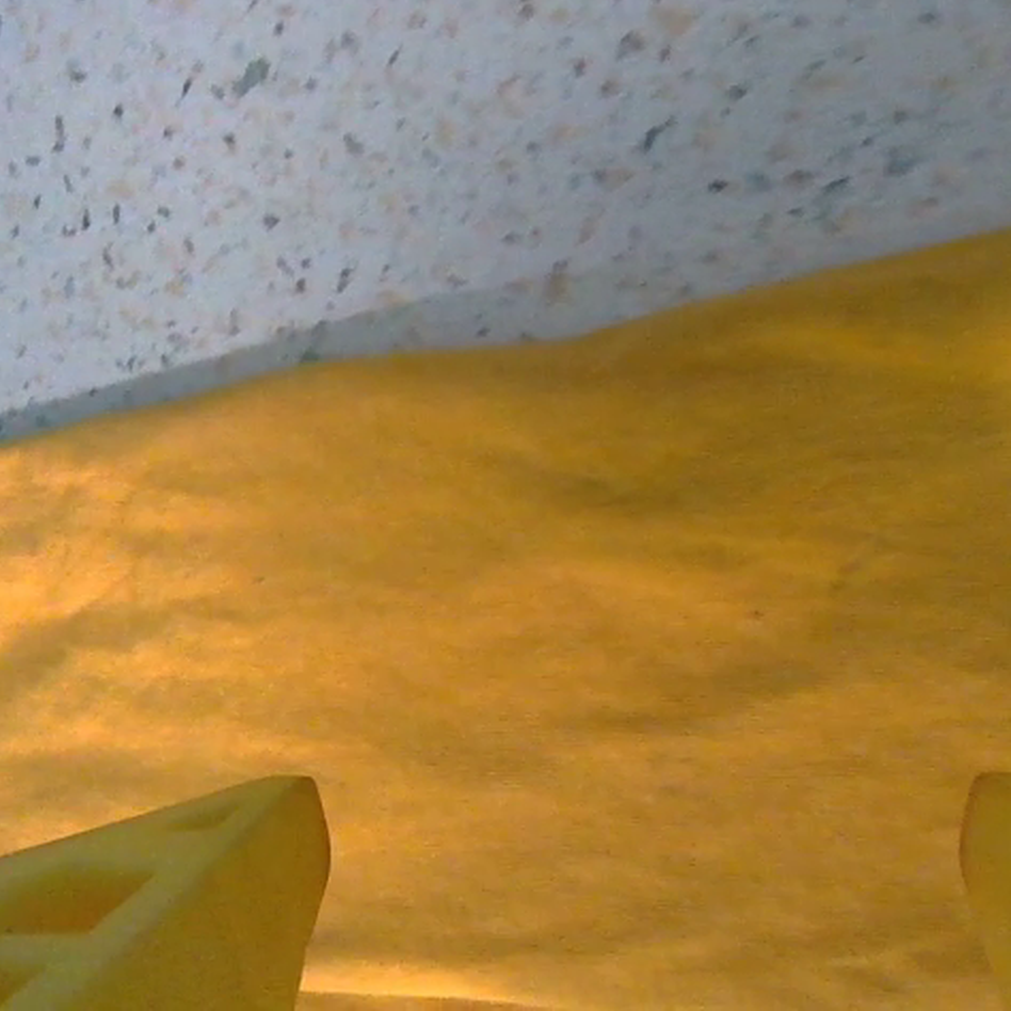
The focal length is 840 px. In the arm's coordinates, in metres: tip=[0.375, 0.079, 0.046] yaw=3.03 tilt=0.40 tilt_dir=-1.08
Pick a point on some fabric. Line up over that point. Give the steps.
Fabric: at (643, 632)
Going straight down, the gripper lands at: (693, 709)
Gap right in the picture ~ -0.008 m
Gap up in the picture ~ 0.011 m
Picture right, in the arm's axes = (cos(yaw), sin(yaw)) = (cos(3.03), sin(3.03)) = (-0.994, 0.111)
Picture up, in the arm's axes = (-sin(yaw), cos(yaw)) = (-0.111, -0.994)
Move = gap right * picture right + gap up * picture up = -0.008 * (-0.994, 0.111) + 0.011 * (-0.111, -0.994) = (0.007, -0.012) m
Target = tip + move = (0.375, 0.079) + (0.007, -0.012) = (0.382, 0.067) m
Distance to move = sqrt(0.007**2 + (-0.012)**2) = 0.014 m
Lined up already (within 0.02 m)? 0.014 < 0.02, so yes
